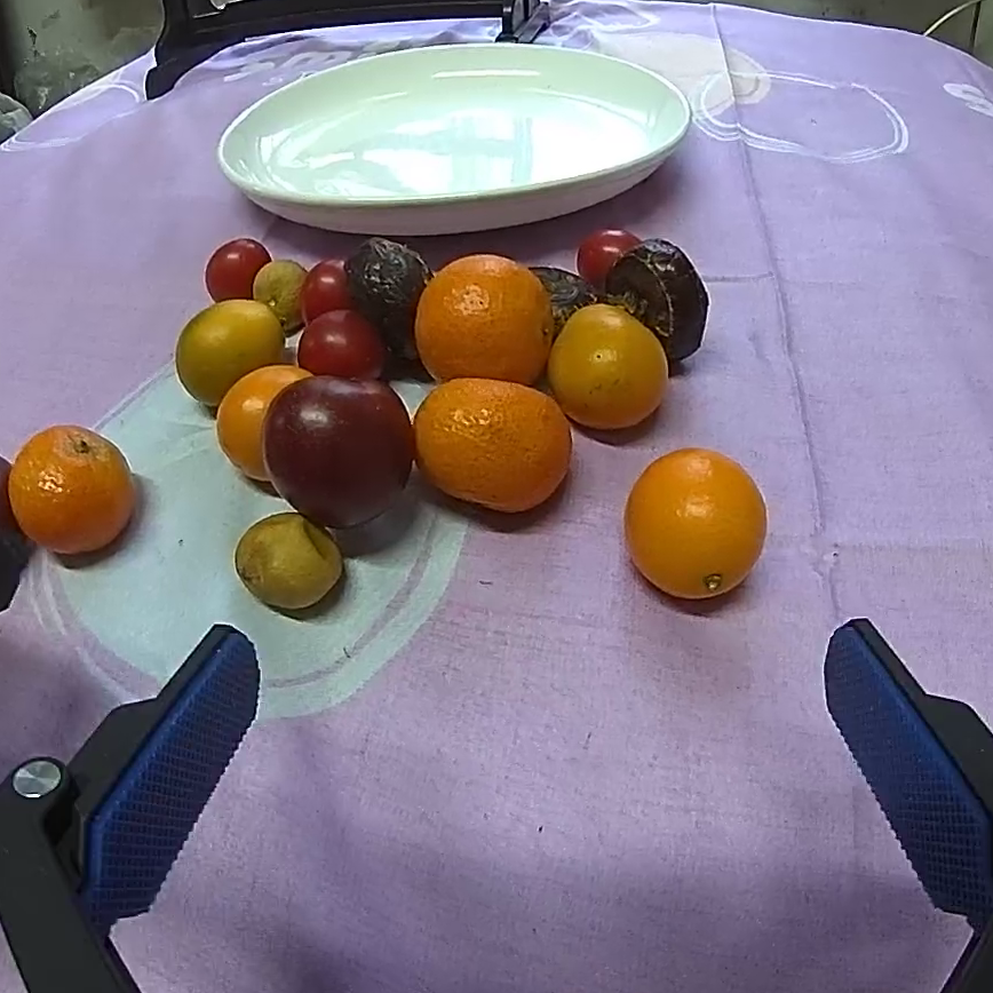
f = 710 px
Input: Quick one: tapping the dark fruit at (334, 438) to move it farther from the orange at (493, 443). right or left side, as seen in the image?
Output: right
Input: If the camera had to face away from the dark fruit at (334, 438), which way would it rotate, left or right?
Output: right
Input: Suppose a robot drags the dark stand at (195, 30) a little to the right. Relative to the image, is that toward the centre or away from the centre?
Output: toward the centre
